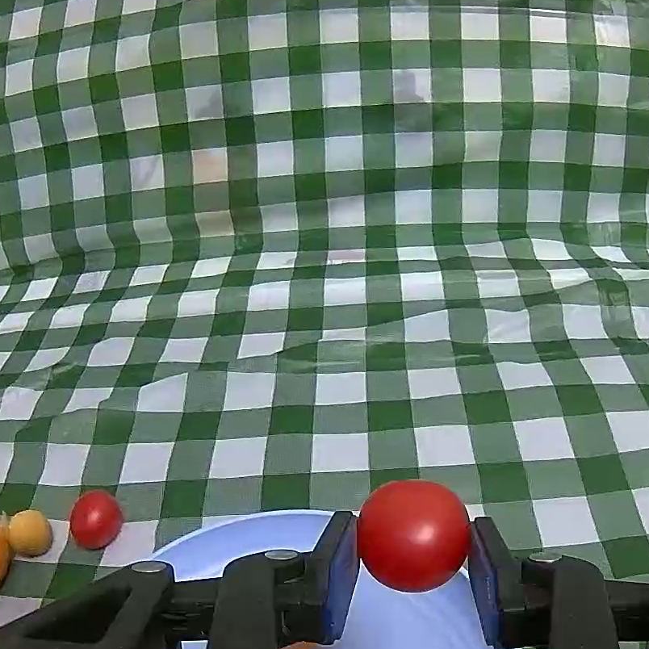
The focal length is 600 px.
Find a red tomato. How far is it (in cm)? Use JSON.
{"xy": [412, 525], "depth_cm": 13.3}
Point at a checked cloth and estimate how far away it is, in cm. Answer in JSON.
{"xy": [574, 187], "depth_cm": 54.1}
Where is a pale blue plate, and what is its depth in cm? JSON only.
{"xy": [404, 642], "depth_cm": 26.0}
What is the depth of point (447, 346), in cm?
43.5
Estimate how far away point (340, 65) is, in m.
0.474
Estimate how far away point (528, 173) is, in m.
0.533
